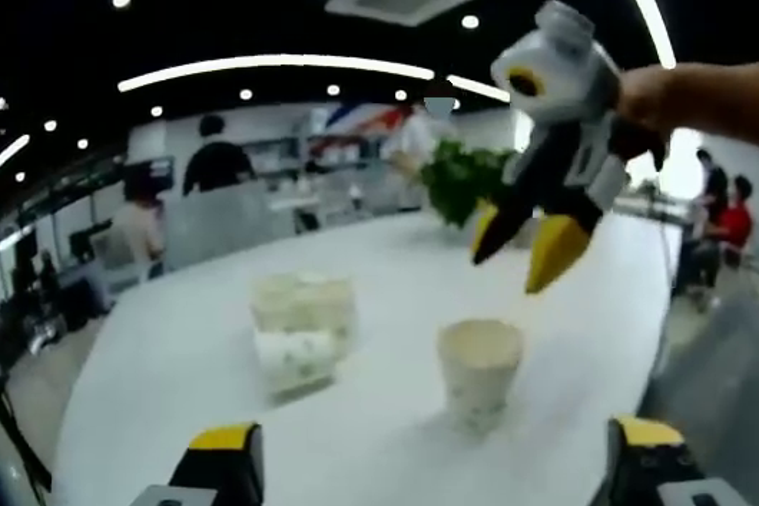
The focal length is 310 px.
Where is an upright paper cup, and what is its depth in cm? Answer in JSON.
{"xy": [479, 369], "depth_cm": 21.5}
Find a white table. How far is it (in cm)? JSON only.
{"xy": [367, 502], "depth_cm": 19.2}
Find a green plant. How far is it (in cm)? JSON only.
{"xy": [461, 182], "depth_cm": 75.4}
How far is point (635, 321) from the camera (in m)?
0.416
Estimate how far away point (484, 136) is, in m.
5.866
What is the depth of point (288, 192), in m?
4.619
